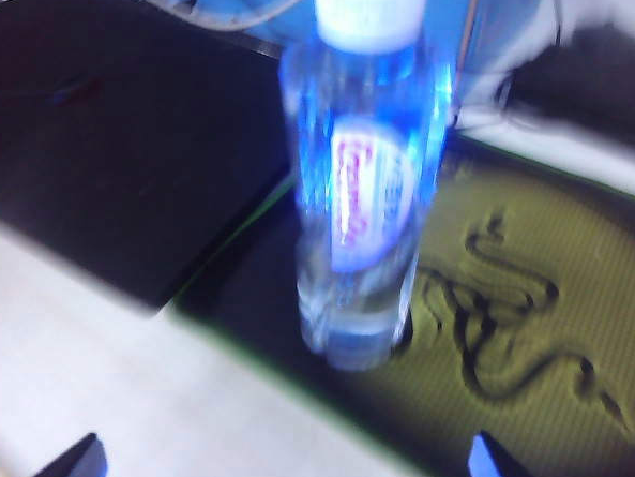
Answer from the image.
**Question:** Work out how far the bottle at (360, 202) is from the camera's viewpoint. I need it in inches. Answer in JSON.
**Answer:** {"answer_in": 6.6}

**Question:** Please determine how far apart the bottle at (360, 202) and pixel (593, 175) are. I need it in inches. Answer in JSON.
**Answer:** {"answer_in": 10.1}

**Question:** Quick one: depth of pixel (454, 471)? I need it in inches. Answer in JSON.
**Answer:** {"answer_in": 8.5}

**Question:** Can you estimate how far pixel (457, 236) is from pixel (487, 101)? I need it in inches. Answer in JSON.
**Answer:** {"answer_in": 6.1}

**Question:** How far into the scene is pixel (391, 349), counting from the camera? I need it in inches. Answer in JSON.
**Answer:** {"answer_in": 10.0}

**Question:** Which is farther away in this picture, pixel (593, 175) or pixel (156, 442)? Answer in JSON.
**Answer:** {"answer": "pixel (593, 175)"}

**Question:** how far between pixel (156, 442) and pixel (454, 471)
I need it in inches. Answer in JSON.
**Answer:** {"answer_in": 5.5}

